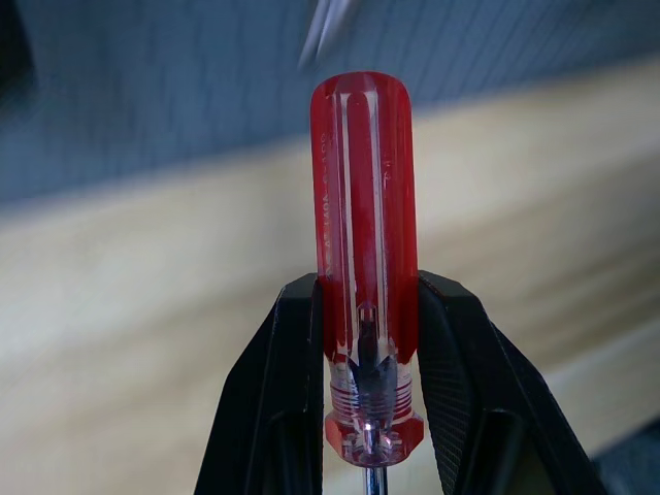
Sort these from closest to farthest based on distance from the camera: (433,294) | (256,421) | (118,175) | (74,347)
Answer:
(256,421) → (433,294) → (74,347) → (118,175)

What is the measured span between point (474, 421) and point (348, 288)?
39 millimetres

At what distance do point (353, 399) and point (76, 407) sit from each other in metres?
0.225

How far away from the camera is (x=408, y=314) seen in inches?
3.63

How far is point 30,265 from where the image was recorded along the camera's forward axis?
0.911ft

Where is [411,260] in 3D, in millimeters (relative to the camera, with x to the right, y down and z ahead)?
(19, 2, 93)

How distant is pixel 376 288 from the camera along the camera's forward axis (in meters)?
0.090

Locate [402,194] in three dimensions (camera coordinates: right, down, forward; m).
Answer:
(0.017, -0.013, 0.092)

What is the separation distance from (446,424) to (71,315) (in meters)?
0.271

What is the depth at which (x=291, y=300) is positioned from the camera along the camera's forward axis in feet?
0.275

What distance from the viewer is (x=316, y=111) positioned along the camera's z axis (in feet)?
0.316

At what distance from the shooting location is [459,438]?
0.067 meters

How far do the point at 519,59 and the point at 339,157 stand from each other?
1.117 ft

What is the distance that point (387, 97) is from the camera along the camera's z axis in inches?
3.55

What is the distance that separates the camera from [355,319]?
0.299 ft

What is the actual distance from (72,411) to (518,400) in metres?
0.267

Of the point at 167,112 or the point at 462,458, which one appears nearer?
the point at 462,458

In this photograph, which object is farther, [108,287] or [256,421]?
[108,287]

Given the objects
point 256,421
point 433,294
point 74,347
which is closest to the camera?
point 256,421

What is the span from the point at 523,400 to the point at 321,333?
0.040 meters

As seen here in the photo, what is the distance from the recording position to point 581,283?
12.50 inches

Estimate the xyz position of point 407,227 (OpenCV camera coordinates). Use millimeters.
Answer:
(18, -5, 92)

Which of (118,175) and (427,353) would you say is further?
(118,175)
